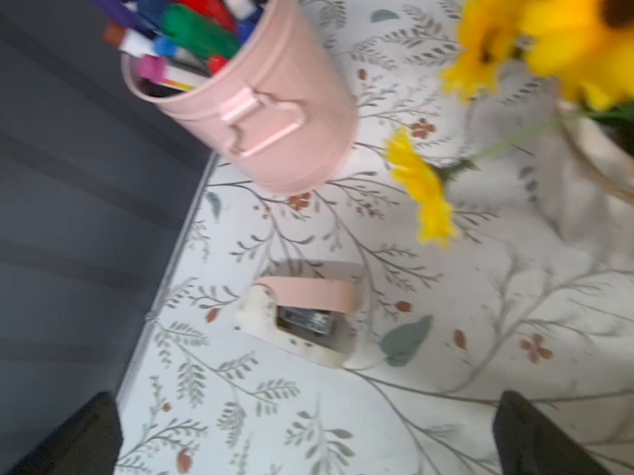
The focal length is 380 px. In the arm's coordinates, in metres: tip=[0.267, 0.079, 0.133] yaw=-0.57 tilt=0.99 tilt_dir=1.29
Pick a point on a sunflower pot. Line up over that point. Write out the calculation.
Sunflower pot: at (618, 211)
Going straight down, the gripper lands at: (402, 403)
Offset right in the image ≈ 0.094 m
Offset up in the image ≈ 0.055 m
Image right, in the arm's axes = (cos(yaw), sin(yaw)) = (cos(-0.57), sin(-0.57)) = (0.842, -0.540)
Image up, in the arm's axes = (-sin(yaw), cos(yaw)) = (0.540, 0.842)
Move = offset right * image right + offset up * image up = 0.094 * (0.842, -0.540) + 0.055 * (0.540, 0.842) = (0.109, -0.004) m
Goal = tip + move = (0.267, 0.079) + (0.109, -0.004) = (0.376, 0.075) m
Length of the move = sqrt(0.109^2 + (-0.004)^2) = 0.109 m
Lined up before moving (within 0.02 m)? 0.109 >= 0.02, so no
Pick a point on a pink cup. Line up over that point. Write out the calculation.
Pink cup: at (272, 113)
Going straight down, the gripper lands at: (402, 403)
Offset right in the image ≈ -0.033 m
Offset up in the image ≈ 0.120 m
Image right, in the arm's axes = (cos(yaw), sin(yaw)) = (cos(-0.57), sin(-0.57)) = (0.842, -0.540)
Image up, in the arm's axes = (-sin(yaw), cos(yaw)) = (0.540, 0.842)
Move = offset right * image right + offset up * image up = -0.033 * (0.842, -0.540) + 0.120 * (0.540, 0.842) = (0.037, 0.119) m
Goal = tip + move = (0.267, 0.079) + (0.037, 0.119) = (0.304, 0.198) m
Length of the move = sqrt(0.037^2 + 0.119^2) = 0.125 m
Lined up before moving (within 0.02 m)? 0.125 >= 0.02, so no
